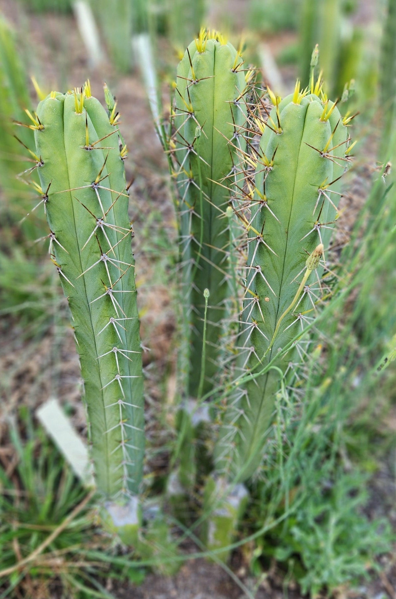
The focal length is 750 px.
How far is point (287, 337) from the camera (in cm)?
56.2
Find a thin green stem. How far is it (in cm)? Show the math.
Pixel: (203, 350)
Opposite edges: (198, 401), (207, 289)
Apparent size = √((207 - 198)² + (401 - 289)²) = 112 px
True size ≈ 8.9 cm
Depth = focal length · true size / apparent size = 750 · 8.9 / 112 = 59.6 cm
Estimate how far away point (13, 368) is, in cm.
94.9
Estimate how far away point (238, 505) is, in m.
0.692
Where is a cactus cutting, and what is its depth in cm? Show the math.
Pixel: (96, 277)
Opposite edges: (72, 94), (125, 495)
Apparent size = √((125 - 72)² + (495 - 94)²) = 404 px
True size ≈ 29.1 cm
Depth = focal length · true size / apparent size = 750 · 29.1 / 404 = 54.0 cm
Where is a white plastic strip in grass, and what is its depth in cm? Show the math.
Pixel: (66, 440)
Opposite edges: (44, 403), (93, 484)
Apparent size = √((93 - 44)² + (484 - 403)²) = 95 px
True size ≈ 10.0 cm
Depth = focal length · true size / apparent size = 750 · 10.0 / 95 = 78.9 cm
